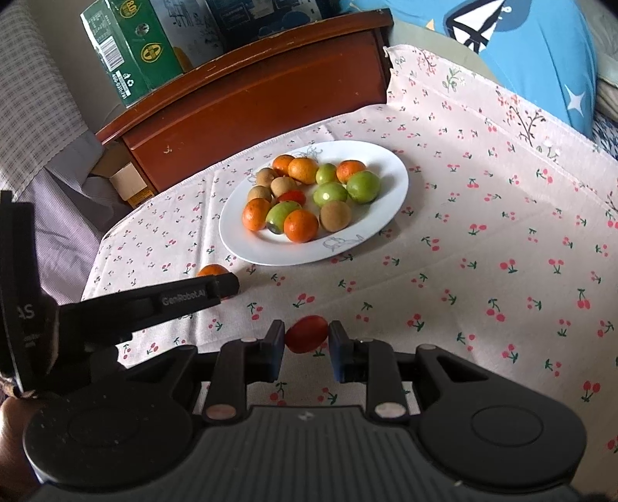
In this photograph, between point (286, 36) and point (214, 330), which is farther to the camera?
point (286, 36)

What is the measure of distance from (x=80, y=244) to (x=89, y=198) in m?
0.108

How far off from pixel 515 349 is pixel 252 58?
0.429 metres

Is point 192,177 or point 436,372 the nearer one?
point 436,372

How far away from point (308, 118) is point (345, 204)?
0.826ft

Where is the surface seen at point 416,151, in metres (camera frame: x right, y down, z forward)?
(0.132, -0.130, 0.308)

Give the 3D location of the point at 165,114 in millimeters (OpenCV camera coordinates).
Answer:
(-213, -221, 359)

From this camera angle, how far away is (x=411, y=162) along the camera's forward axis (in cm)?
29.6

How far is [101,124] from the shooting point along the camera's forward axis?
0.628m

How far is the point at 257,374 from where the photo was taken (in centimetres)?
9.2

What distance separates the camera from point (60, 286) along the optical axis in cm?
50.8

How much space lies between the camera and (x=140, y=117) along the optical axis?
1.112 feet

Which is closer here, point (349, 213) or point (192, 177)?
point (349, 213)

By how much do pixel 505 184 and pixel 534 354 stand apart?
17.4 cm

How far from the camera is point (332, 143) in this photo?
1.134 feet

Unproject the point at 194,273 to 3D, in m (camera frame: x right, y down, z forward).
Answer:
(-0.116, 0.014, 0.286)

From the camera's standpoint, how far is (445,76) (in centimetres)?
25.4

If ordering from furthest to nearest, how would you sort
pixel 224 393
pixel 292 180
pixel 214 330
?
pixel 292 180 → pixel 214 330 → pixel 224 393

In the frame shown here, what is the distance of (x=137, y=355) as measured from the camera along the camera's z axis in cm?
23.5

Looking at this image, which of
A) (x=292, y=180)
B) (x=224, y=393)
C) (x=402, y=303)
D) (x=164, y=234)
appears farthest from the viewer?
(x=164, y=234)

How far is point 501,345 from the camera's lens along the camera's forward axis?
0.141 metres

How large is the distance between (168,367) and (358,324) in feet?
0.452

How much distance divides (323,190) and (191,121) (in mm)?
269
